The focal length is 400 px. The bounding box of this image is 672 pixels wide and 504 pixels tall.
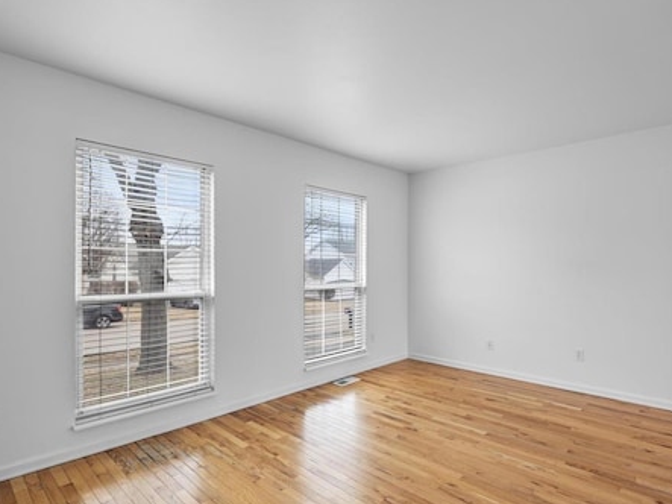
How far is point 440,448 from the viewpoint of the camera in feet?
9.46

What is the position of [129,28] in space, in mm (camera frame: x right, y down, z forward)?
(-1127, -1244, 2392)

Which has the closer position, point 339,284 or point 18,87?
point 18,87

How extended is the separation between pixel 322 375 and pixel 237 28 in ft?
11.5

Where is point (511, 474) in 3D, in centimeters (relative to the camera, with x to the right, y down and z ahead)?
(114, 143, 248)

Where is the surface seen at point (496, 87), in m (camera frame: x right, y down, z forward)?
(1.21, -1.23, 2.90)

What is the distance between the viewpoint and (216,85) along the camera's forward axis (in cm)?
309

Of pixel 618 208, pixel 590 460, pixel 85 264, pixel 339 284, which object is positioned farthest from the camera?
pixel 339 284

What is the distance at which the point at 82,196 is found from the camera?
3091mm

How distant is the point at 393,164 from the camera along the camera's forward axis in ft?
17.3

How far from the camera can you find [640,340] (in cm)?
363

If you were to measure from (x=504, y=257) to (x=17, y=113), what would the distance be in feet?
15.0

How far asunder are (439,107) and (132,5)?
2.21 metres

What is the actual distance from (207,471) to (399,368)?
2985 millimetres

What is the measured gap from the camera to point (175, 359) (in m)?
3.53

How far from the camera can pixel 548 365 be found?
168 inches

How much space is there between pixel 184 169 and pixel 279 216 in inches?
39.1

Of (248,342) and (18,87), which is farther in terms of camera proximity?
(248,342)

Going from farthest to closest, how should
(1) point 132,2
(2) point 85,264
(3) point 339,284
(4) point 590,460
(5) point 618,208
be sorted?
(3) point 339,284 > (5) point 618,208 > (2) point 85,264 > (4) point 590,460 > (1) point 132,2

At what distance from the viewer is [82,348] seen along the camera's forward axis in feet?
9.99

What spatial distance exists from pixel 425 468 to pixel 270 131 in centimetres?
325

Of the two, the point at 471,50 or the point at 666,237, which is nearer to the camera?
the point at 471,50

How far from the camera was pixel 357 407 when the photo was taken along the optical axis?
3784mm
